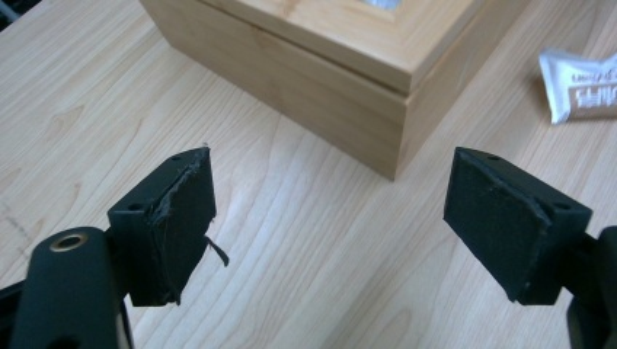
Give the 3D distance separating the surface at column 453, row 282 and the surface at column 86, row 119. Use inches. 11.4 inches
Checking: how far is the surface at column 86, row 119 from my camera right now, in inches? 10.0 inches
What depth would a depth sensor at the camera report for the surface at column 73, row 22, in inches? 12.6 inches
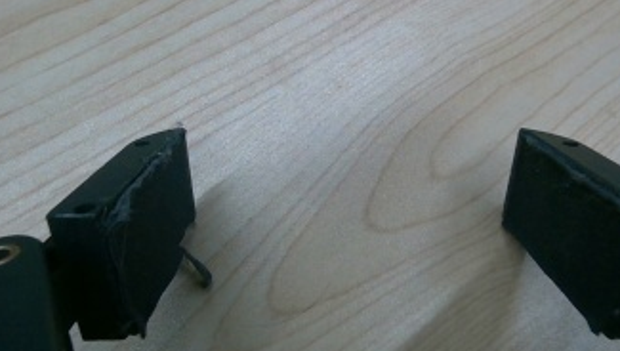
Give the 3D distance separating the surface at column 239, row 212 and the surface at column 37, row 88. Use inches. 2.7 inches
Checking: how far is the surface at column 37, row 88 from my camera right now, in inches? 4.6 inches
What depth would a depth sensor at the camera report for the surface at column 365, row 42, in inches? 4.8 inches
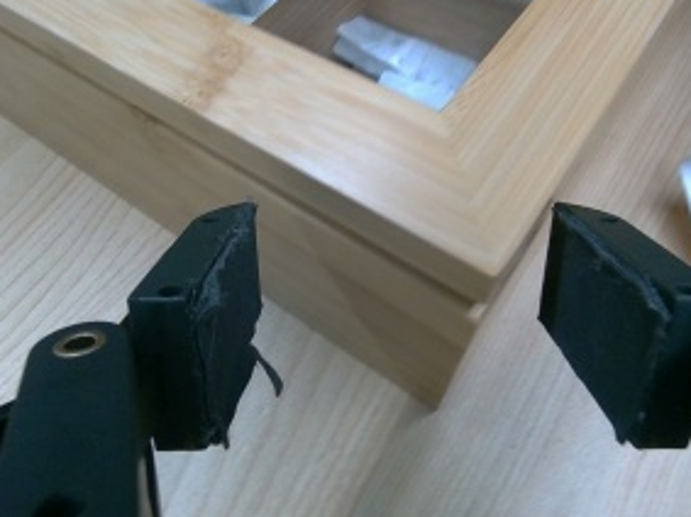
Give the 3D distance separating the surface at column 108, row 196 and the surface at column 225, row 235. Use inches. 5.1 inches
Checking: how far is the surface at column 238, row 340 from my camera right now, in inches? 3.7 inches
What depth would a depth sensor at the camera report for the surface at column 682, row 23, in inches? 9.0 inches
